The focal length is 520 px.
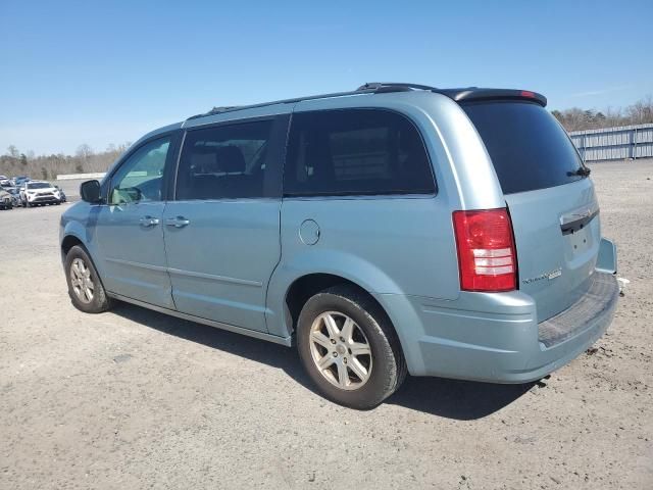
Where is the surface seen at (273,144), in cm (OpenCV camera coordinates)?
(-36, -70, 360)

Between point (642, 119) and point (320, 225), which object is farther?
point (642, 119)

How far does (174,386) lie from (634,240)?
22.9 feet

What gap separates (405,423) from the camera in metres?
3.13

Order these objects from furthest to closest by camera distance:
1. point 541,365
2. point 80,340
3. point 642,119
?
point 642,119 > point 80,340 > point 541,365

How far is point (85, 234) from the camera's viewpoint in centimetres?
535

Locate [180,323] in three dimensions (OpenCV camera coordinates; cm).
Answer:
(-150, 80, 530)

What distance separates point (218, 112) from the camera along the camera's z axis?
421 cm

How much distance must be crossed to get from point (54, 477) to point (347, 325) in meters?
1.82

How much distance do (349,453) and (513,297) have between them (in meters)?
1.23

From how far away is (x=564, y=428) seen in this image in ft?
9.69

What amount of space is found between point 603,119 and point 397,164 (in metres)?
55.9

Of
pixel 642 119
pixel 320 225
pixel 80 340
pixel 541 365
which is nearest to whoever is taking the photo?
pixel 541 365

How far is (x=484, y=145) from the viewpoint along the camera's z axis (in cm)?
281

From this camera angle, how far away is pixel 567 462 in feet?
8.66

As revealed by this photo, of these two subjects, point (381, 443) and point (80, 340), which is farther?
point (80, 340)

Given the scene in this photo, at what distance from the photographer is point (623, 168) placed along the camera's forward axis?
79.3 feet

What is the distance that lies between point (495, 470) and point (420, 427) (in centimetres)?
54

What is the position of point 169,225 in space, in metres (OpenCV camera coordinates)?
(-1.28, -0.16, 4.24)

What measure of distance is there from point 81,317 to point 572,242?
4903 millimetres

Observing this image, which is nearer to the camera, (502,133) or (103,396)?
(502,133)

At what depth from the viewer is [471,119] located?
9.46ft

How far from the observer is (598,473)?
2.54 metres
